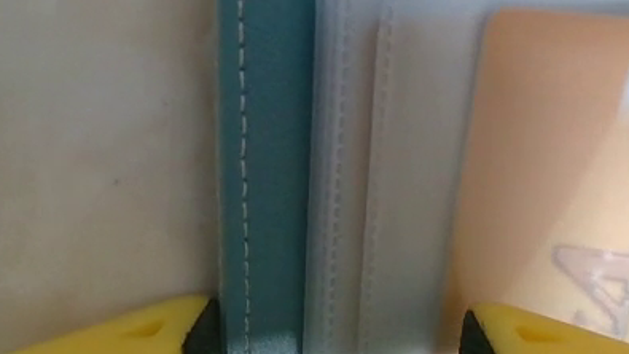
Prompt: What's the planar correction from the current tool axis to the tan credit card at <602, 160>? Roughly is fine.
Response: 37 mm to the right, 26 mm up

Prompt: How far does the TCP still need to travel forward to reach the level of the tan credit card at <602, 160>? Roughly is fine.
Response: 7 mm

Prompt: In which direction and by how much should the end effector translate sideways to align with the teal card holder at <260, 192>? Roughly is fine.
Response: 11 mm to the left

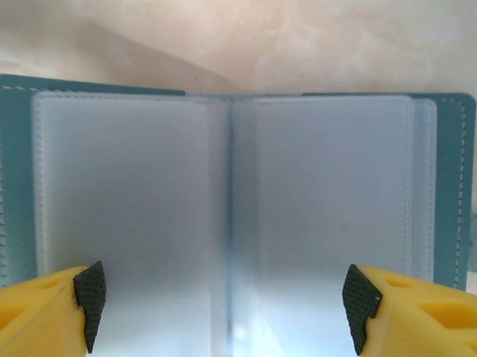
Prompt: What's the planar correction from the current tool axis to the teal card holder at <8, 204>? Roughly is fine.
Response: 63 mm to the left, 17 mm up

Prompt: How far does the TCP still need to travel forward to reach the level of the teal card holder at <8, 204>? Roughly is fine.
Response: 14 mm

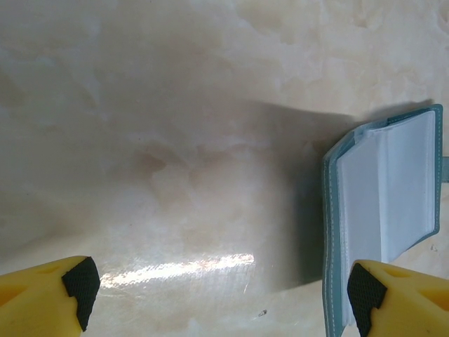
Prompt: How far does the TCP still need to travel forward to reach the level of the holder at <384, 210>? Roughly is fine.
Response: 82 mm

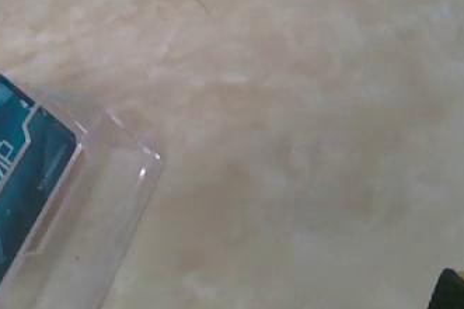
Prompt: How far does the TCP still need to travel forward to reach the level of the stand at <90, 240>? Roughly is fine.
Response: 147 mm

